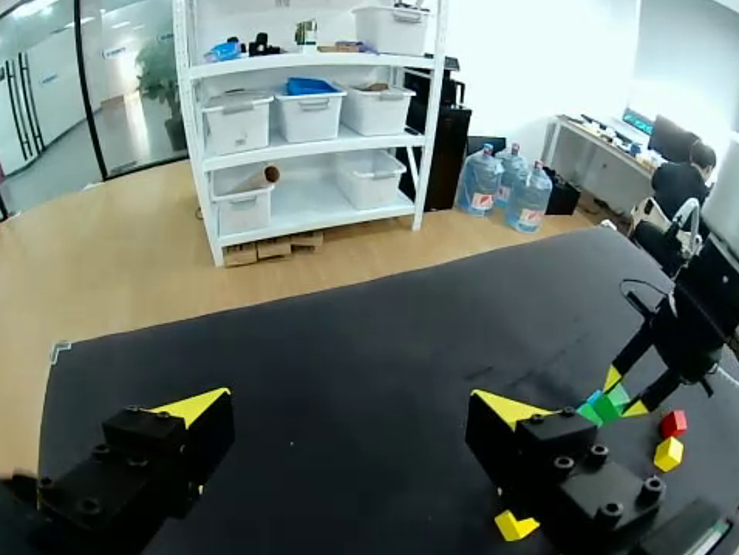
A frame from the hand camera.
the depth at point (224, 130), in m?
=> Close to 1.146 m.
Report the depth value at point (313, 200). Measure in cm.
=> About 173.3 cm from the camera.
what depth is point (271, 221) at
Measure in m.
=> Roughly 1.568 m.
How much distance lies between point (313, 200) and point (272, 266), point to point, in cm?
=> Looks like 44.0 cm.
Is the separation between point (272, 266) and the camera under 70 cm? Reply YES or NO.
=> NO
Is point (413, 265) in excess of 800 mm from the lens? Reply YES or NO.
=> YES
